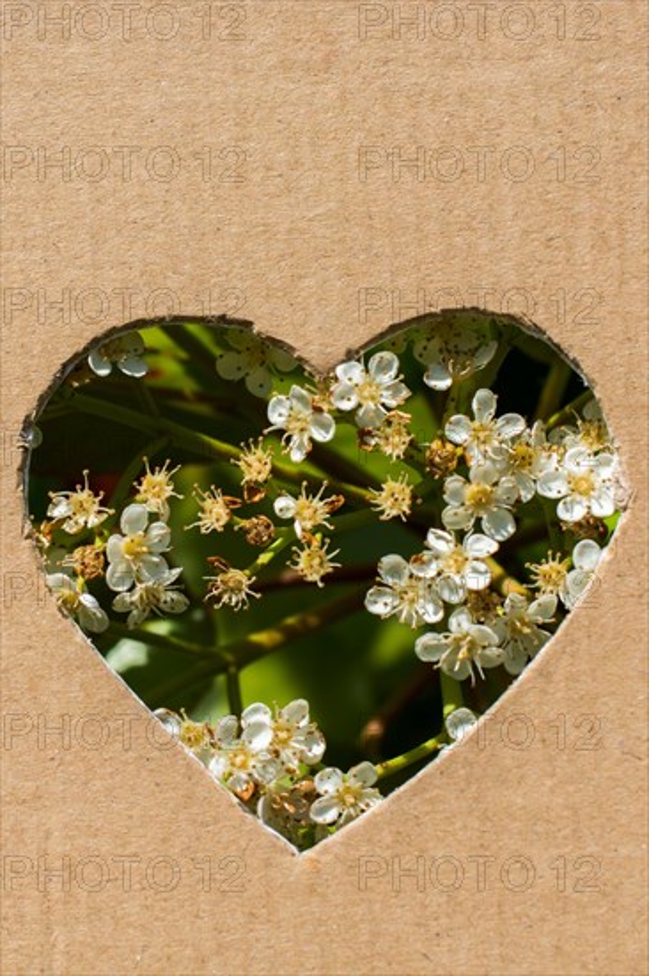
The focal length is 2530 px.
What is the distance between the camera and the heart-shaped cutout located at (321, 538)? (Unit: centimetres)
Answer: I'd say 28.5 centimeters.
18 centimeters: is the white flower located at (461, 646) farther than that from the camera?
Answer: yes
Guess how far point (332, 153) is from the lens. (Unit: centimetres)
Answer: Estimated at 26.7 centimeters.
At what distance from the camera does point (360, 48) appear? (Unit: centimetres)
Answer: The depth is 26.7 centimeters.
Using depth, how far is the heart-shaped cutout located at (321, 538) from the white flower located at (461, 646)? (Unit: centimetres)
Answer: Estimated: 2.2 centimeters.
